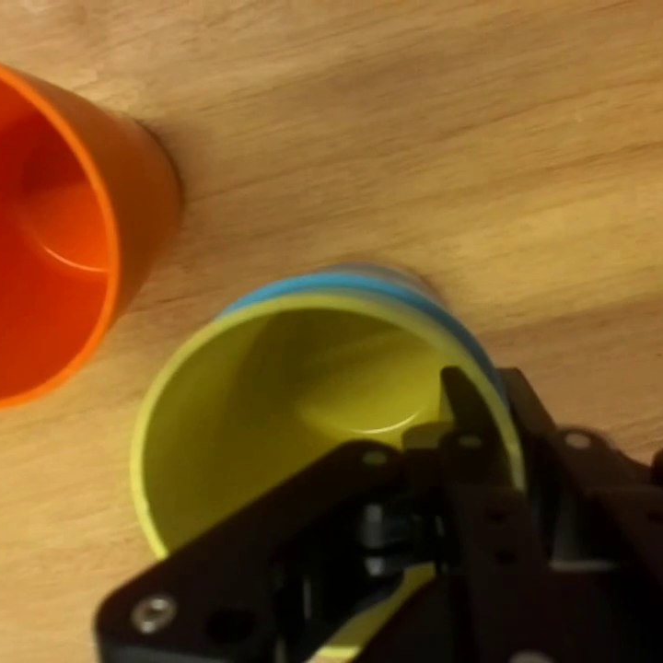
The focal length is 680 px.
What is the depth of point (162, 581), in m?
0.090
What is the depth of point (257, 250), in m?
0.227
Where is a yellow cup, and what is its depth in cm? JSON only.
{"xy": [226, 438], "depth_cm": 19.6}
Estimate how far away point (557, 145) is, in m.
0.213
